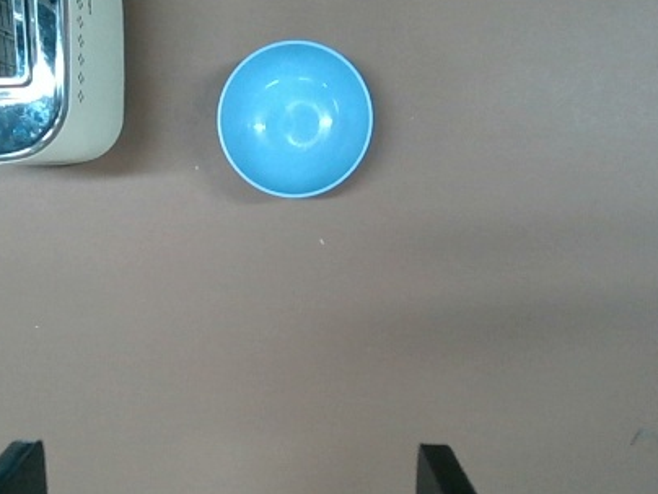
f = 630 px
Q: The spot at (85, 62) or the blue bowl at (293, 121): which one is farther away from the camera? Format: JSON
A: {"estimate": "blue bowl at (293, 121)"}
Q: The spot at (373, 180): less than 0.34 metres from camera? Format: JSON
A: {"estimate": false}
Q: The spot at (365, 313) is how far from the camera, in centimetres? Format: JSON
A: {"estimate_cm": 62.9}
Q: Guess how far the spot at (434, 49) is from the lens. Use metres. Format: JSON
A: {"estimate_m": 0.603}
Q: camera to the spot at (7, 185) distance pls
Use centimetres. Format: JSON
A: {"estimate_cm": 58.9}
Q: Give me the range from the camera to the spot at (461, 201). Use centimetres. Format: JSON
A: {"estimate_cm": 62.2}
